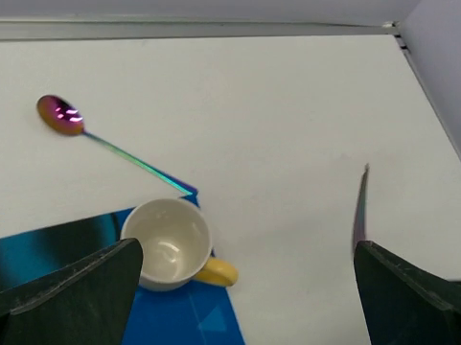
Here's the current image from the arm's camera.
required lateral move for the cup near (165, 243):
Left.
finger-to-iridescent spoon near (59, 115) gap:
37.6 centimeters.
forward distance from the fingertips along the gripper's pointing direction to the cup near (165, 243):
15.0 centimeters.
